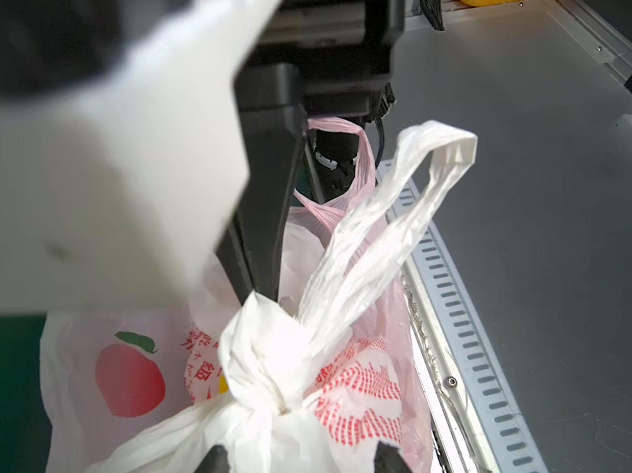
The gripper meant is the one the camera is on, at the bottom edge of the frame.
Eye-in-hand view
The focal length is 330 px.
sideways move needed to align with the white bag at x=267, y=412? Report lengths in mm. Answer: Left 15 mm.
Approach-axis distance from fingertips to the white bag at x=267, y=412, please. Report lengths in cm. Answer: About 3.2 cm.
